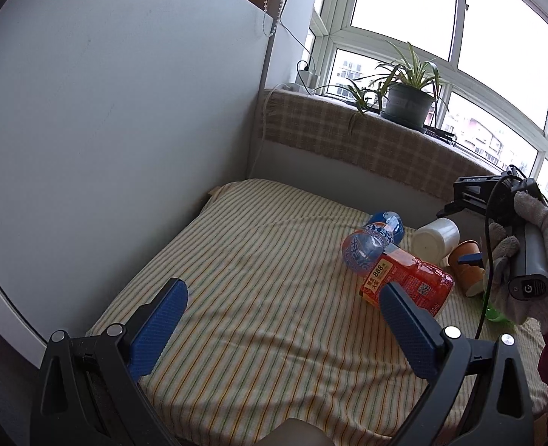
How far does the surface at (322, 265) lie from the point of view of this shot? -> 12.2 inches
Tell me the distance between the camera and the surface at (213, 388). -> 6.1 inches
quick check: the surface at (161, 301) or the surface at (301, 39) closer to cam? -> the surface at (161, 301)
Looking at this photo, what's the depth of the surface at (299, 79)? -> 25.2 inches
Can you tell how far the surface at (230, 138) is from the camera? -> 19.0 inches
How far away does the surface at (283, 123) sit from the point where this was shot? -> 21.1 inches
